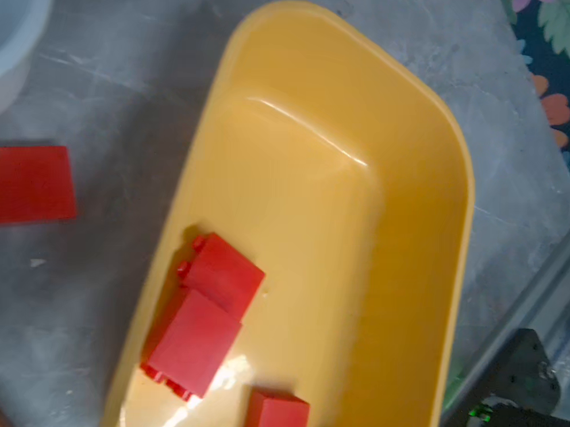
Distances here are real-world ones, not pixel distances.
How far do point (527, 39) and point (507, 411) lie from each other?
340 millimetres

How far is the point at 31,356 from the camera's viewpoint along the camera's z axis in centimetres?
16.0

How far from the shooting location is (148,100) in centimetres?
21.0

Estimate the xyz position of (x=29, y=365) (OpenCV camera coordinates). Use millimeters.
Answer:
(-119, 66, 159)

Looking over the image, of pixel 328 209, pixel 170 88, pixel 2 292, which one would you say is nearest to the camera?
pixel 2 292

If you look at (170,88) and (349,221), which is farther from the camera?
(349,221)

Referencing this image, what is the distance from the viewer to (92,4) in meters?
0.201

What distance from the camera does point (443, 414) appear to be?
0.945ft

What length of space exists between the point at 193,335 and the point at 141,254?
51mm

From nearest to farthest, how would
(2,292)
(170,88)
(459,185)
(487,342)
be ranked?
(2,292) → (170,88) → (459,185) → (487,342)

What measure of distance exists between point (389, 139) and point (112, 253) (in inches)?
7.12

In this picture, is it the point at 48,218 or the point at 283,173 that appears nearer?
the point at 48,218

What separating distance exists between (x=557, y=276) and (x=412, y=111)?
10.62 inches

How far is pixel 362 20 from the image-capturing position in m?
0.308

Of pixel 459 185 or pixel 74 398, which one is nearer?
pixel 74 398

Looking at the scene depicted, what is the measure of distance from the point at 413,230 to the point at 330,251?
2.08 inches

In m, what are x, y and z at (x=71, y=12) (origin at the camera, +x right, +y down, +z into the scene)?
(-0.111, -0.097, 0.194)

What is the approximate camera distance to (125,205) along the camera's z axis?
19.4 centimetres

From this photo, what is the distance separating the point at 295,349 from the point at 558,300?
298mm

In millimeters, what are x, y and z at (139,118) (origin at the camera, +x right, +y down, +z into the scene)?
(-80, -48, 206)

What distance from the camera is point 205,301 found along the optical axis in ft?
0.593

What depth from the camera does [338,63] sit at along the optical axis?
220 millimetres

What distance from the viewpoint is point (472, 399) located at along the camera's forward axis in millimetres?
305
